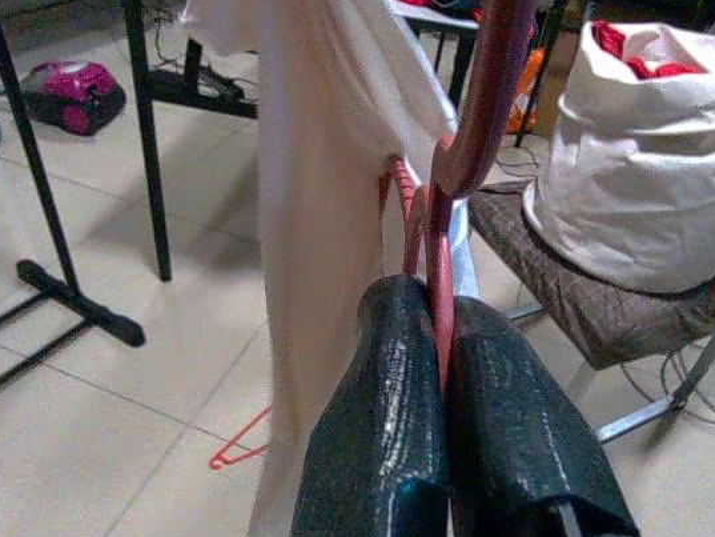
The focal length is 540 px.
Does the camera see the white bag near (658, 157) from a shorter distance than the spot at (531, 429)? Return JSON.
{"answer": false}
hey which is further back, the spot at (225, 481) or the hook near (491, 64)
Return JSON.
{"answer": "spot at (225, 481)"}
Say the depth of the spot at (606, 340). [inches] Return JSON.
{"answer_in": 30.8}
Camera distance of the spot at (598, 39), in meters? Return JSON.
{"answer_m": 0.810}
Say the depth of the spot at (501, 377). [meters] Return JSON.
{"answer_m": 0.067}
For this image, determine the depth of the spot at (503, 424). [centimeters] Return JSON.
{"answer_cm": 6.2}
